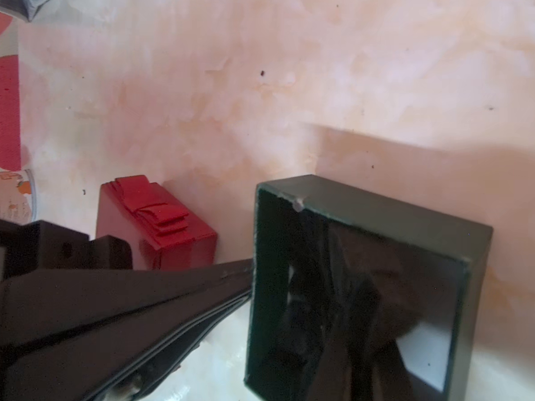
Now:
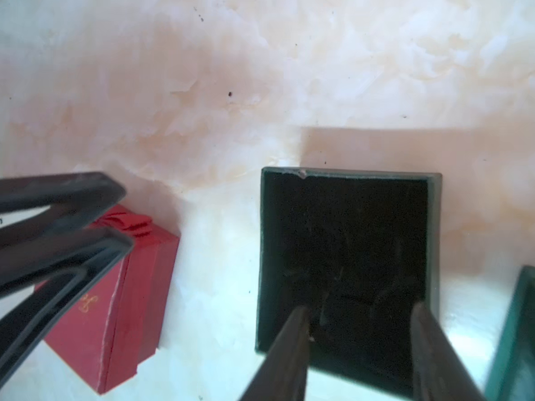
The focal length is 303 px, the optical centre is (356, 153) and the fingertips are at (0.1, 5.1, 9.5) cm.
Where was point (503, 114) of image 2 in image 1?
out of view
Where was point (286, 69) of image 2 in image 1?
[325, 39]
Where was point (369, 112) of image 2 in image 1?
[435, 100]
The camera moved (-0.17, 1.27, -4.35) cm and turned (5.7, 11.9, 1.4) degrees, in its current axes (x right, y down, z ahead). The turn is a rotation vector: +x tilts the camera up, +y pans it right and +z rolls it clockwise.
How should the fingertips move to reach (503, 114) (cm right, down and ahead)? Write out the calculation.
In image 1: out of view, so can't triangulate
Estimated depth ≈ 13.5 cm
Right of the camera = (x − centre x) × depth ÷ focal length = (503 − 356) × 13.5 ÷ 303 = 6.5 cm
Down from the camera = (y − centre y) × depth ÷ focal length = (114 − 153) × 13.5 ÷ 303 = -1.7 cm
From the fingertips = (right, down, depth) − fingertips = (6.5, -1.7, 13.5) − (0.1, 5.1, 9.5) = (6.4, -6.8, 4.0) cm
Would closing now pinch that exact spot? no
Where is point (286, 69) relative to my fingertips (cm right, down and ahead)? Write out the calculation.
In image 1: (325, 39)
Lens distortion: small
With the camera's turn undone = (325, 39) rotated by (-5.7, -11.9, -1.4) degrees = (259, 70)
Parallax in x = 259 − 286 = -27 px
Pixels from centre = 259 − 356 = -97 px
Depth = (focal length × move right − pixels from centre × move ahead) ÷ parallax = (303 × (-0.17) − (-97) × (-4.35)) ÷ (-27) = (-51.51 − 421.95) ÷ (-27) = -473.46 ÷ (-27) = 17.5 cm
Right of the camera ≈ -4.1 cm
Down from the camera ≈ -4.6 cm
From the fingertips = (right, down, depth) − fingertips = (-4.1, -4.6, 17.5) − (0.1, 5.1, 9.5) = (-4.2, -9.7, 8.0) cm
Would closing now pinch that exact spot? no
